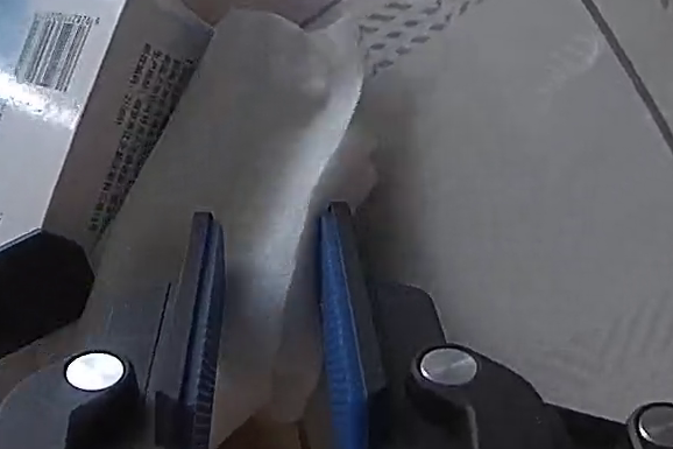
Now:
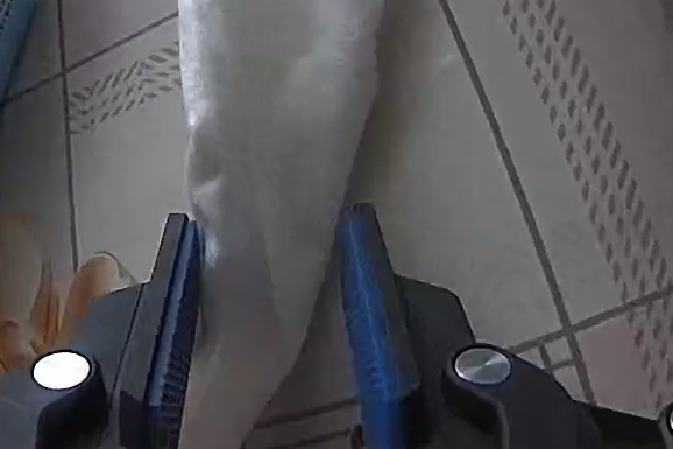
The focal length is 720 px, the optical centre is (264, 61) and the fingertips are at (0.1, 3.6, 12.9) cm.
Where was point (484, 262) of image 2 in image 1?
out of view
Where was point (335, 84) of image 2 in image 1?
[472, 95]
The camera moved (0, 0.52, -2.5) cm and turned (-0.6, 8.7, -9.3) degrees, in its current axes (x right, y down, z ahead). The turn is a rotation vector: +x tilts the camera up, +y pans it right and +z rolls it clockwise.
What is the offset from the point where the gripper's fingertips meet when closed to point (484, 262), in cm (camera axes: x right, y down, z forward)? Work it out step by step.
Match in image 1: out of view, so can't triangulate
Depth by eye ≈ 12.2 cm
Right of the camera ≈ 4.0 cm
Down from the camera ≈ 3.6 cm
From the fingertips = (right, down, depth) − fingertips = (4.0, 3.6, 12.2) − (0.1, 3.6, 12.9) = (3.9, 0.0, -0.7) cm
Between the fingers? maybe
